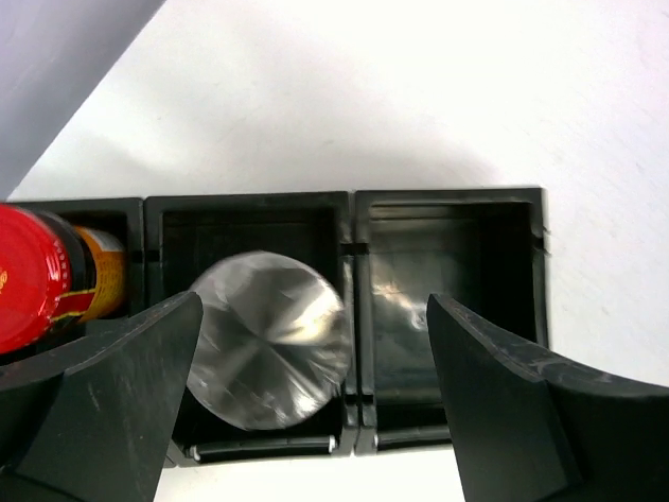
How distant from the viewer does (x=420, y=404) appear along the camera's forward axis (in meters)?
0.32

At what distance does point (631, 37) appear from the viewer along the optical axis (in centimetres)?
35.1

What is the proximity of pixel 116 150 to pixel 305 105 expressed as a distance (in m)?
0.15

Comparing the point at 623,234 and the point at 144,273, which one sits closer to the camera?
the point at 144,273

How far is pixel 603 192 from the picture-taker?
1.130 feet

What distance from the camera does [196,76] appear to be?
32.2cm

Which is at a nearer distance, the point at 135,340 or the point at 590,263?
the point at 135,340

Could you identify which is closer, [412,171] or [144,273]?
[144,273]

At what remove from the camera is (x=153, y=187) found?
1.038ft

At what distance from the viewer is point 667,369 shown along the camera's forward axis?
34.4cm

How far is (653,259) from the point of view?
13.62 inches

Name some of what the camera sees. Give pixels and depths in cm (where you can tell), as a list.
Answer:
- black tray [452, 201]: 25.1 cm
- red cap [28, 275]: 17.4 cm
- silvery cap [267, 356]

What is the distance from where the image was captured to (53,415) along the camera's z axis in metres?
0.07

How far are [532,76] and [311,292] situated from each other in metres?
0.28

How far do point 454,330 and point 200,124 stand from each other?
27.2 cm

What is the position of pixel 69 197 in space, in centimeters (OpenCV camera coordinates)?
(-20.2, -4.0, 31.1)

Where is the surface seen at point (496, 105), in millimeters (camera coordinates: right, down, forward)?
(132, -118, 340)

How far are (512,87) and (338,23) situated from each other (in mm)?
150
